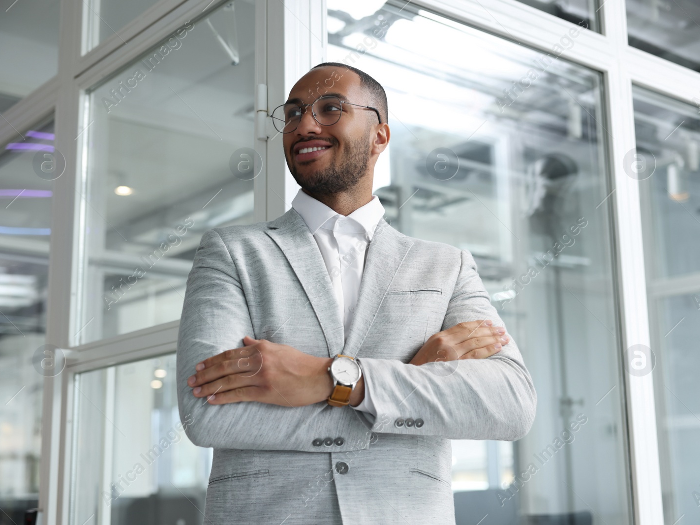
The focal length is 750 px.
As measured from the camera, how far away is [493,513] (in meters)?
3.60

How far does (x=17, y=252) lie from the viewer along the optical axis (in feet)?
10.6

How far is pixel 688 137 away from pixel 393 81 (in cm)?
172

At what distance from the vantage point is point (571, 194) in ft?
12.2

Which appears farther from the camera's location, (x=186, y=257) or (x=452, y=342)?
(x=186, y=257)

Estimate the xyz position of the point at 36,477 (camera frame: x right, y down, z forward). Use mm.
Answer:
(-1249, 855, 2971)

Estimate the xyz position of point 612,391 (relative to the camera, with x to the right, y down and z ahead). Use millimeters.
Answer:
(901, 444, 2575)

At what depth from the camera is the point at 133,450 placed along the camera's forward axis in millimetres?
2520

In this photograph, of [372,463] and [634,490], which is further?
[634,490]

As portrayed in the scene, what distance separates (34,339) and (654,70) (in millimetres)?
2675

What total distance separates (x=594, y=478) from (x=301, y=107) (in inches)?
86.8

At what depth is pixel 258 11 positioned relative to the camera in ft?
6.59

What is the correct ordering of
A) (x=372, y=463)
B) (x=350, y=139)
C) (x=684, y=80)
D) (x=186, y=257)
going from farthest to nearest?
(x=684, y=80) > (x=186, y=257) > (x=350, y=139) > (x=372, y=463)

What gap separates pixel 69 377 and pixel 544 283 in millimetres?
3071

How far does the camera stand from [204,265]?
56.4 inches

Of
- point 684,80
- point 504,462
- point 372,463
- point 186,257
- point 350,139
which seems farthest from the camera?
point 504,462

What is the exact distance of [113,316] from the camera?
252 centimetres

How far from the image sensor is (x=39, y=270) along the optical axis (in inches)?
120

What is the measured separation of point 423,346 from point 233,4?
1.28m

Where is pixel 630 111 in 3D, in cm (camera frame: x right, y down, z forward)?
(100, -54, 266)

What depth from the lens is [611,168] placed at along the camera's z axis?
2.59 metres

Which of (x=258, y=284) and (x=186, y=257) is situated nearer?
(x=258, y=284)

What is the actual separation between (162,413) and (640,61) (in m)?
2.15
